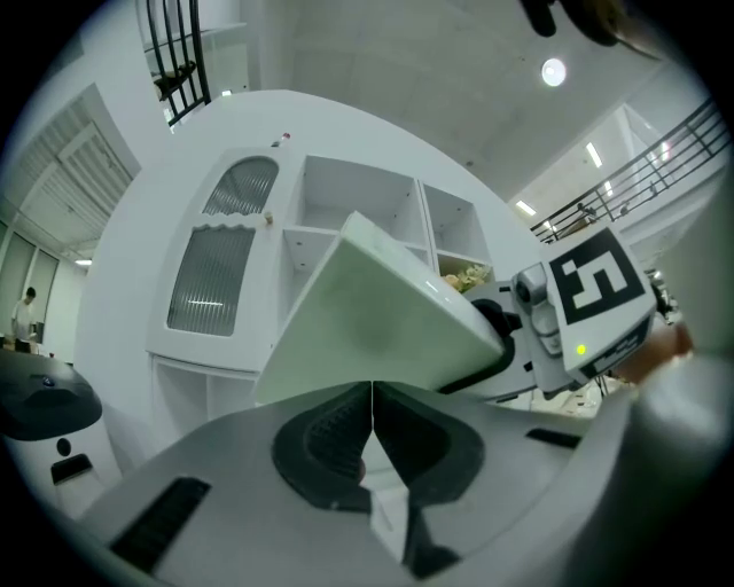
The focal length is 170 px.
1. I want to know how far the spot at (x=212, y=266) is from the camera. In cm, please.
roughly 30.1 centimeters
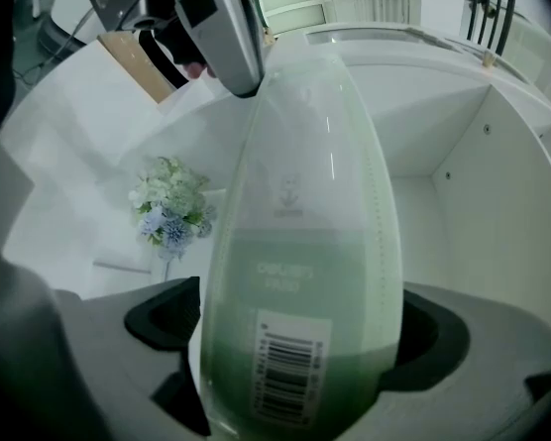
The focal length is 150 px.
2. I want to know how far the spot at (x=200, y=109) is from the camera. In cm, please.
roughly 17.2 centimeters
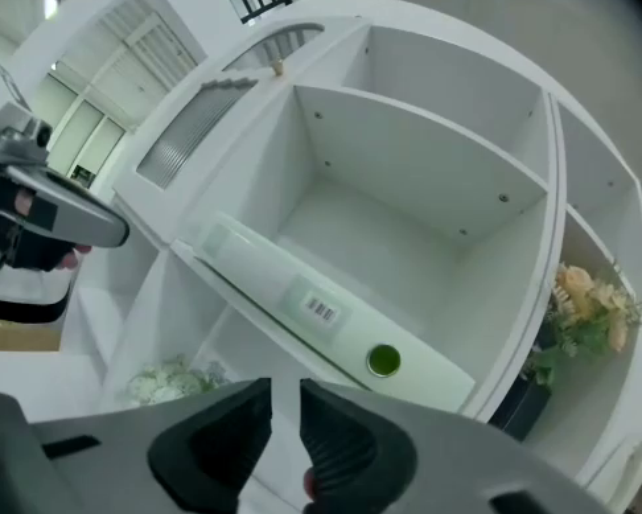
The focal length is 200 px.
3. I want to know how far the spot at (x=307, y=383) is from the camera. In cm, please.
roughly 9.3 centimeters
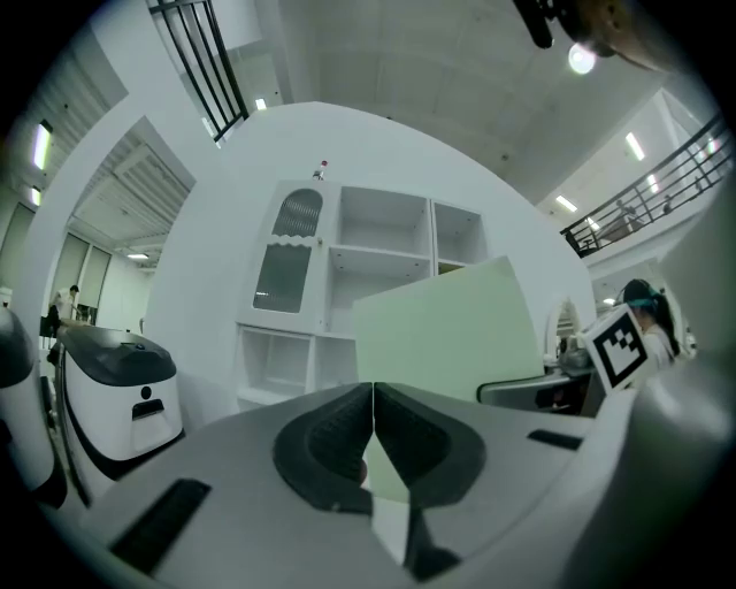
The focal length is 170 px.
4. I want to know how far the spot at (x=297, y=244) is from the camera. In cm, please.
roughly 59.2 centimeters
